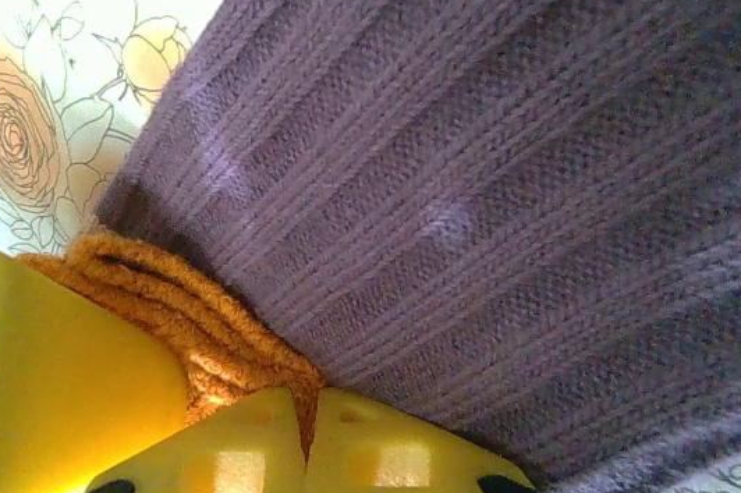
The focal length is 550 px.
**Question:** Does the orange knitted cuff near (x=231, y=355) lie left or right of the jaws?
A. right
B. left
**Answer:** B.

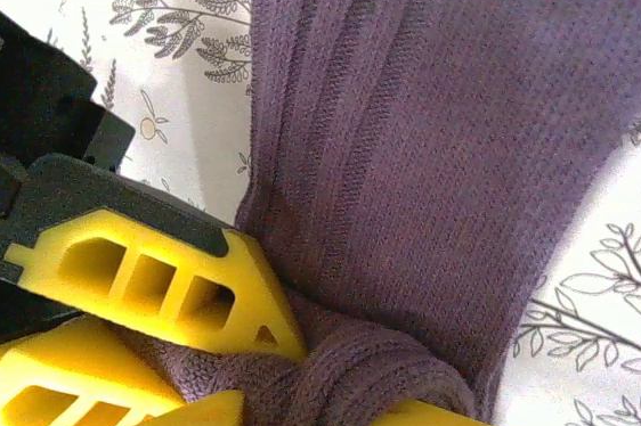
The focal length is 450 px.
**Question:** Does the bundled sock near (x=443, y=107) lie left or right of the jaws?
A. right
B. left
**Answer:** A.

